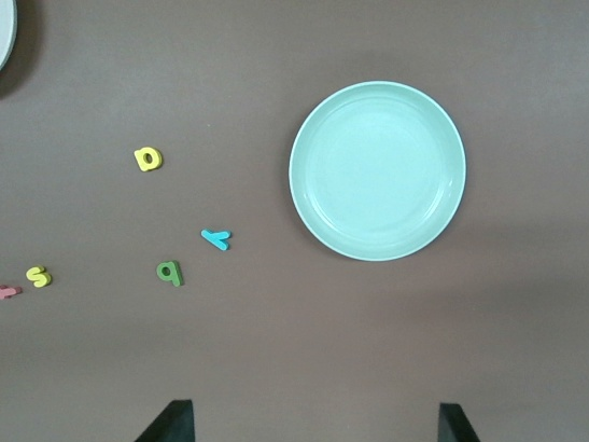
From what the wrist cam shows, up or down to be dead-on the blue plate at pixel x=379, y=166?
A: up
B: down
A: up
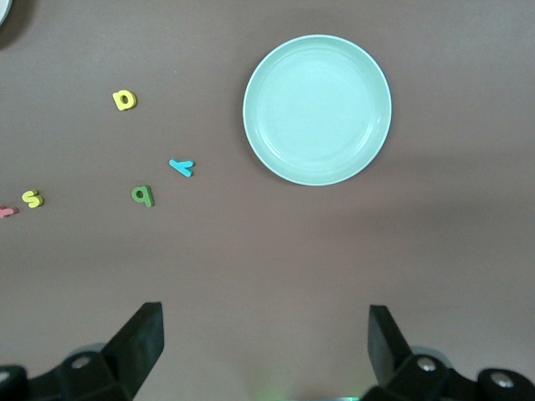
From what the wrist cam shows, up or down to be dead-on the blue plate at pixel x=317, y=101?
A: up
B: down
A: up
